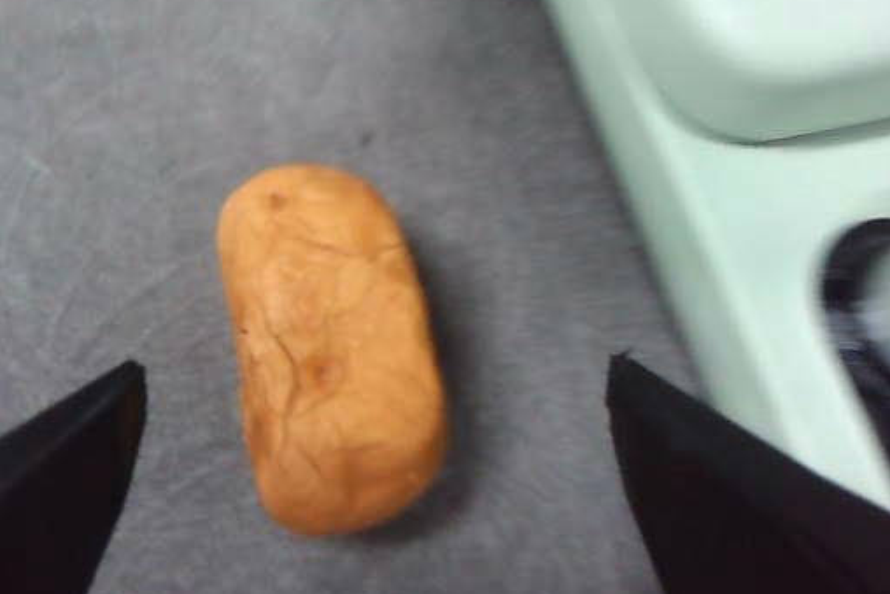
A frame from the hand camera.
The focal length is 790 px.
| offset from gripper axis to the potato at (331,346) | 1.1 centimeters to the left, 2.6 centimeters down. |
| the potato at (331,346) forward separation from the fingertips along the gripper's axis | 5.3 centimeters. |
